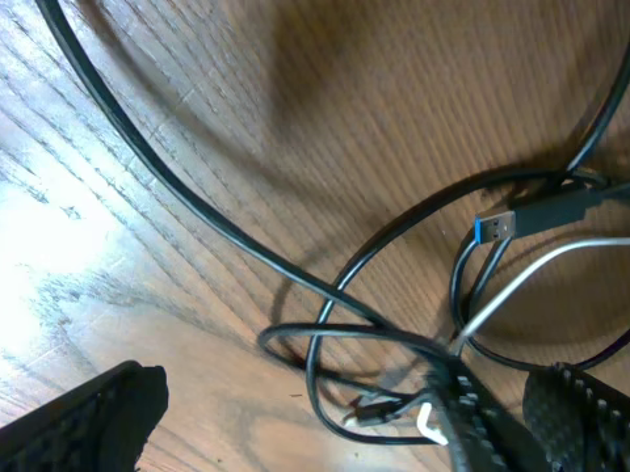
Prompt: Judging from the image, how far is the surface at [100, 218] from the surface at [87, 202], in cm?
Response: 0.7 cm

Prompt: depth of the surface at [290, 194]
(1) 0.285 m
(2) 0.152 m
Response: 2

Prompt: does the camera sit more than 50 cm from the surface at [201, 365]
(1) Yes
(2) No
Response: 2

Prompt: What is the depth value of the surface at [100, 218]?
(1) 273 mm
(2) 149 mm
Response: 2

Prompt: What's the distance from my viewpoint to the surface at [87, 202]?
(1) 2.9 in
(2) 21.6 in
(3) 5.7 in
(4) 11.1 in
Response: 3

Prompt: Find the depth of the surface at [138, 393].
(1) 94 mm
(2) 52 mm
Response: 1

